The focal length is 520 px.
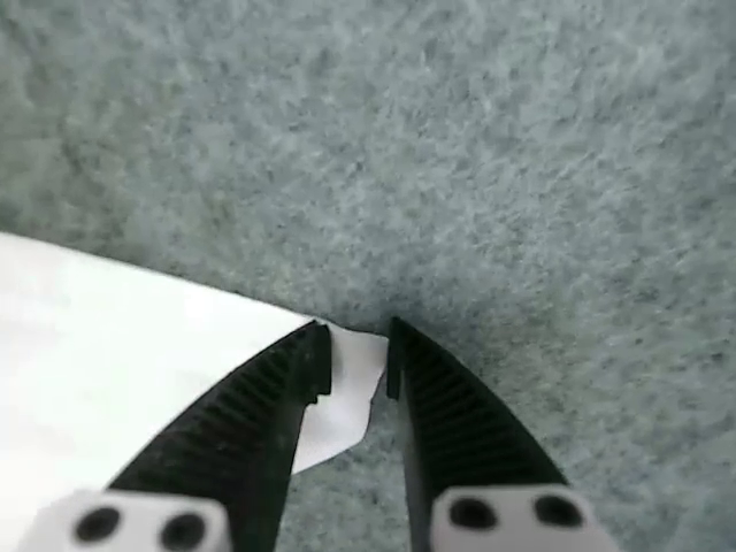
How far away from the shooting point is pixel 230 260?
0.115 m

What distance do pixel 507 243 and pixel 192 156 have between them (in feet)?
0.223

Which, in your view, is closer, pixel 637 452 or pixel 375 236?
pixel 375 236

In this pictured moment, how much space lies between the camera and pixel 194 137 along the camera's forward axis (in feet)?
0.344

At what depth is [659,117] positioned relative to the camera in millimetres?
100

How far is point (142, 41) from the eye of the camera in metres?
0.098

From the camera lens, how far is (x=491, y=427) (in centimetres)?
9.3

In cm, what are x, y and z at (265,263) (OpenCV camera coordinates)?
(-2.1, -0.1, 11.5)

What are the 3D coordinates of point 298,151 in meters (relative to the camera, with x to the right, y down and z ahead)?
(-0.013, -0.024, 0.105)

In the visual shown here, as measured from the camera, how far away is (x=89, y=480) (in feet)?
0.475

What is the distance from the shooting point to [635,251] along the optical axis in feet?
0.367

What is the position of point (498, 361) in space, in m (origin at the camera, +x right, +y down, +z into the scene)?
(0.032, 0.022, 0.124)

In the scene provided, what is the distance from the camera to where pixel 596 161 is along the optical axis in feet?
0.340

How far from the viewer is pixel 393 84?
0.324 ft

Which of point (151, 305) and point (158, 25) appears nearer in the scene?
point (158, 25)

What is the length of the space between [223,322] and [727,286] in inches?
4.44

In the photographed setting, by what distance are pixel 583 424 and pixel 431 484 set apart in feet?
0.223

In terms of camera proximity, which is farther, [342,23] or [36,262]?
[36,262]

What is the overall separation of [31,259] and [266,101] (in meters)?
0.065

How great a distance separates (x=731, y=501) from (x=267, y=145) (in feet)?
0.508

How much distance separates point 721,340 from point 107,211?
14.1cm
